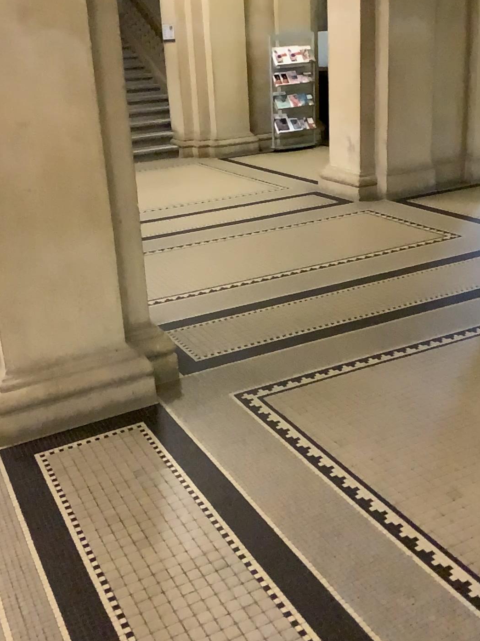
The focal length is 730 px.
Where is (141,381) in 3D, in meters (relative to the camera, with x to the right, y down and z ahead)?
(-0.45, 0.28, 3.33)

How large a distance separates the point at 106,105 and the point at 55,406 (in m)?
1.30

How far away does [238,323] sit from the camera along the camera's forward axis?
4.23 meters

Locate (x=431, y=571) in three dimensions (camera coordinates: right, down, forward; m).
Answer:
(0.58, 0.75, 2.27)

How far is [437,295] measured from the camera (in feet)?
14.6

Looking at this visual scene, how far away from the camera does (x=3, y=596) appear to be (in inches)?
90.1

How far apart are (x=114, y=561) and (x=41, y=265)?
50.6 inches

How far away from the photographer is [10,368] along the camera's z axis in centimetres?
321

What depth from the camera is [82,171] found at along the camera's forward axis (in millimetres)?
3024

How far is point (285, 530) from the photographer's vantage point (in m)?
2.50

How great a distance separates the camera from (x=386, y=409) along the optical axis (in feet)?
10.6

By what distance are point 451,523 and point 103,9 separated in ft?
7.71

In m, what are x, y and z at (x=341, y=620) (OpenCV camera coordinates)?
(0.28, 0.83, 2.11)

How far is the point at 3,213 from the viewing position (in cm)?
292

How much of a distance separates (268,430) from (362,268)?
2.15 m

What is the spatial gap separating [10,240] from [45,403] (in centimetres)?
72

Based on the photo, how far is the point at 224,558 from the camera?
2.39 m

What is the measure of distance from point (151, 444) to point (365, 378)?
3.56ft
